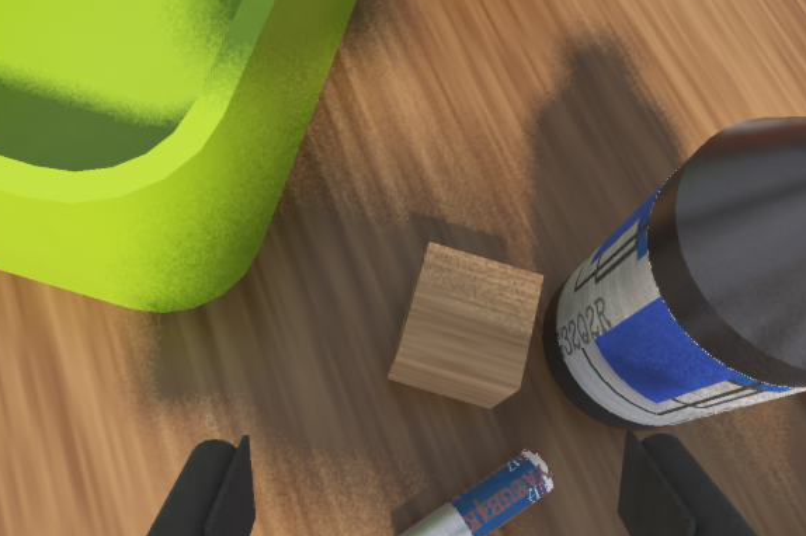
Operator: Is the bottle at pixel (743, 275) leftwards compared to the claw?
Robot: no
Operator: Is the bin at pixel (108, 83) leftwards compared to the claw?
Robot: yes
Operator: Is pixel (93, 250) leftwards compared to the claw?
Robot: yes
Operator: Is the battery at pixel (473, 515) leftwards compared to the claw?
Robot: no
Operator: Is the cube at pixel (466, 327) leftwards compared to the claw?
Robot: no
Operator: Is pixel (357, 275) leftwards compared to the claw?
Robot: yes
